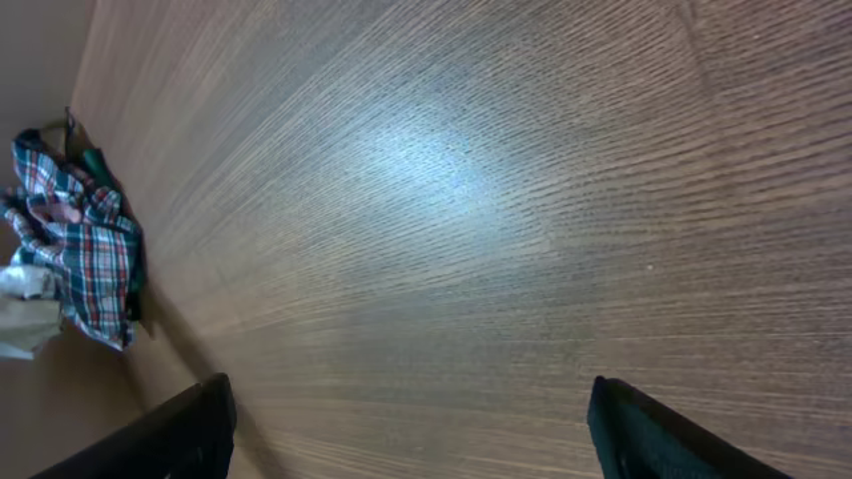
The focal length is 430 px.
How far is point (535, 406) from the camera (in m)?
0.238
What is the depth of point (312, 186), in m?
0.309
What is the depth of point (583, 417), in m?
0.221
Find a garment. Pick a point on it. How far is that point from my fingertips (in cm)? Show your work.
Where the fingertips would meet: pixel (421, 397), depth ≈ 9.5 cm
Garment: pixel (81, 240), depth ≈ 56.2 cm
Ahead = object depth - fingertip depth = 56.2 - 9.5 = 46.7 cm
Right of the fingertips ≈ -44.7 cm
Down from the fingertips ≈ -3.3 cm
Straight-line distance = √(ahead² + right² + down²) = √(46.7² + (-44.7)² + (-3.3)²) = 64.7 cm
